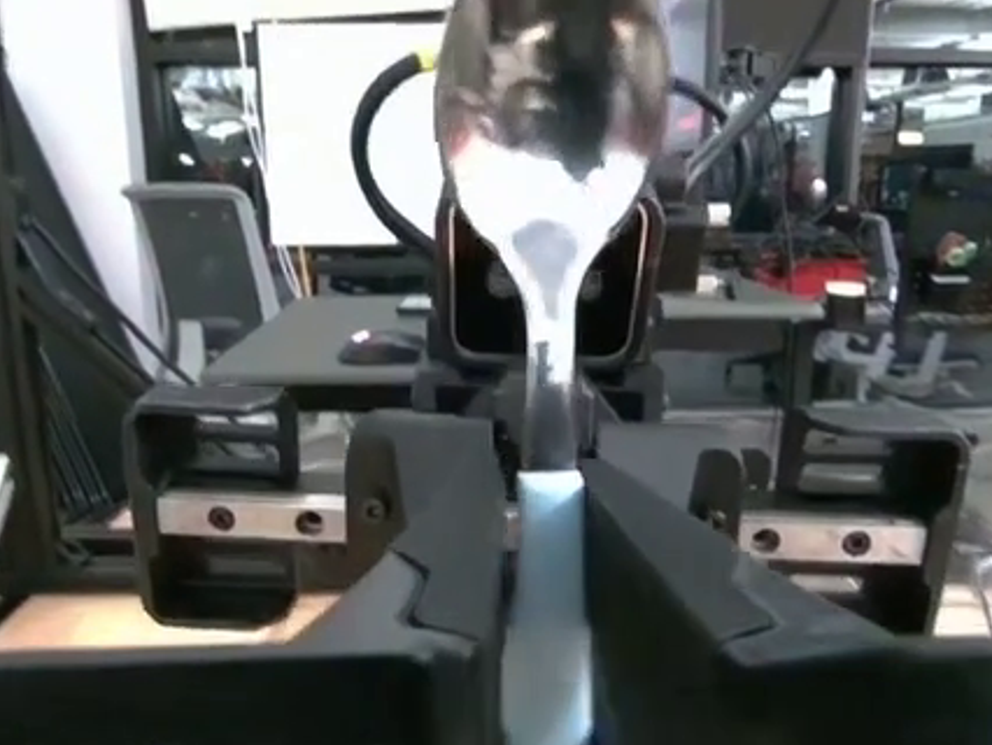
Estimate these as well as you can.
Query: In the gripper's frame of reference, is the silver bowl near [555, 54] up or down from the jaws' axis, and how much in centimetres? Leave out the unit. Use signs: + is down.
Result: -6
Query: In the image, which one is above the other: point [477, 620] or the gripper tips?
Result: the gripper tips
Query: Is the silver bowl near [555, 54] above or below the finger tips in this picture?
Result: above
